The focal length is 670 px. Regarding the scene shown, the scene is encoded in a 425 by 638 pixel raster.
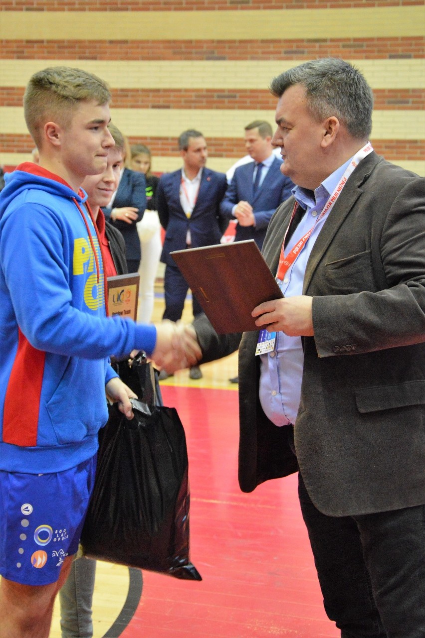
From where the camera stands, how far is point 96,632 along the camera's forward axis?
2508mm

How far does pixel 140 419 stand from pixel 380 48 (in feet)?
31.9

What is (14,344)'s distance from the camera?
63.2 inches

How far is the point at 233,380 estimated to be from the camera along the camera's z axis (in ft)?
20.4

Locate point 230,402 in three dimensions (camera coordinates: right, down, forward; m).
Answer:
(0.15, 0.70, 5.59)

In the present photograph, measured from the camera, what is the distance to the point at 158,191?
687 cm

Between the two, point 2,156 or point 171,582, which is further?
point 2,156

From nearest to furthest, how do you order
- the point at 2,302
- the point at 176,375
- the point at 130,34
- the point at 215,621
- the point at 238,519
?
the point at 2,302, the point at 215,621, the point at 238,519, the point at 176,375, the point at 130,34

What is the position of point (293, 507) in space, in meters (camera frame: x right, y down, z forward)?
(0.44, 1.04, 3.68)

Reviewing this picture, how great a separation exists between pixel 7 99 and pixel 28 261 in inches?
432

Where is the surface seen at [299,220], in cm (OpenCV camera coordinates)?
(28, -31, 212)

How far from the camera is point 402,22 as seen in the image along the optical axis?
33.2ft

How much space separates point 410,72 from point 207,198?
17.5ft

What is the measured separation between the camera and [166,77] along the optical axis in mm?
10906

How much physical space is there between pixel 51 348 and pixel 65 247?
25 cm

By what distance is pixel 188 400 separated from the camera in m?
5.58

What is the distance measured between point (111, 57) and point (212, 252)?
34.2 feet

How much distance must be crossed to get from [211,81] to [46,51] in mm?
2913

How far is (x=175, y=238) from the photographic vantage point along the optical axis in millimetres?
6762

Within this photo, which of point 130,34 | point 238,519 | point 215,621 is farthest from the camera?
point 130,34

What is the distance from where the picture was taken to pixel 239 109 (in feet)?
35.3

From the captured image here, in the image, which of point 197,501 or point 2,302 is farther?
point 197,501

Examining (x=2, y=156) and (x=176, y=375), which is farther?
(x=2, y=156)
